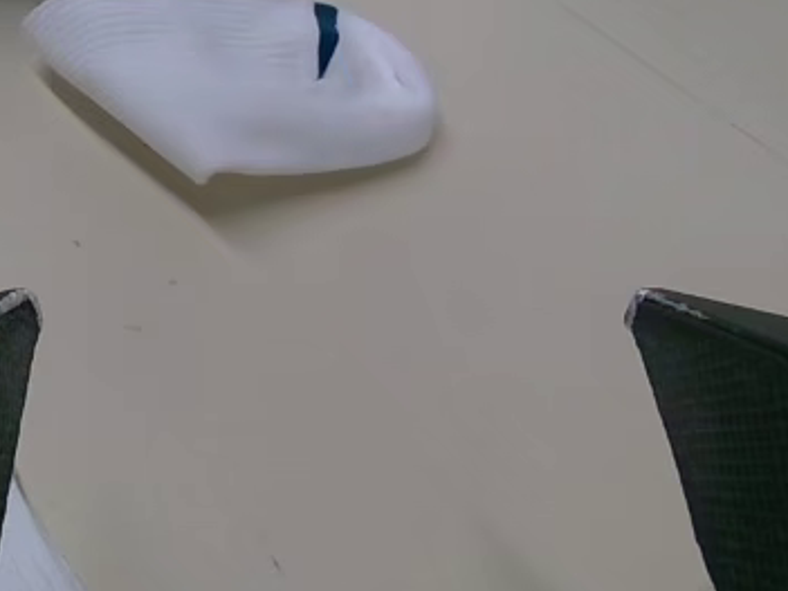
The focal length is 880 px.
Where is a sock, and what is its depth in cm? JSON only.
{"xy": [234, 79], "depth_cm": 27.4}
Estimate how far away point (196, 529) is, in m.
0.18
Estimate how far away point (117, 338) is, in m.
0.21
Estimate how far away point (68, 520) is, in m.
0.18
